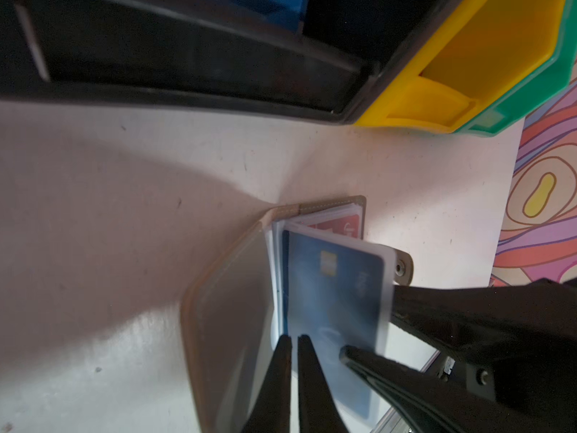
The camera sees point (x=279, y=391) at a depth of 67mm.
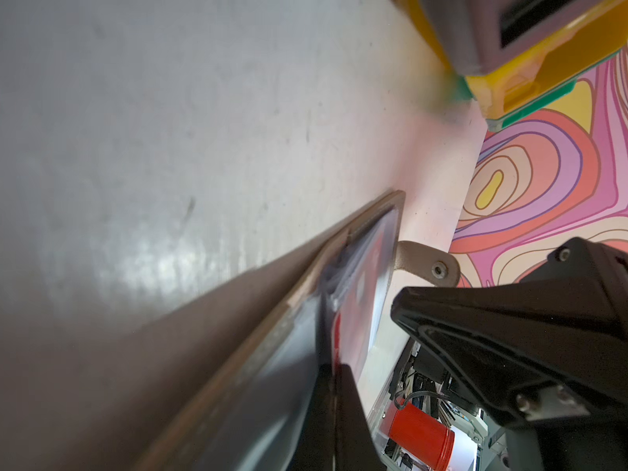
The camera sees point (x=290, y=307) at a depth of 73mm.
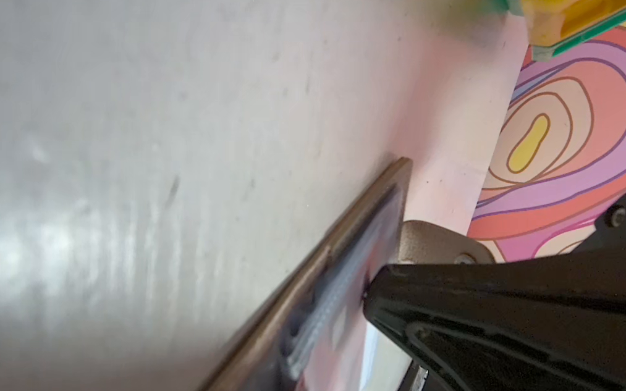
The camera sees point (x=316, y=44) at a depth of 68mm.
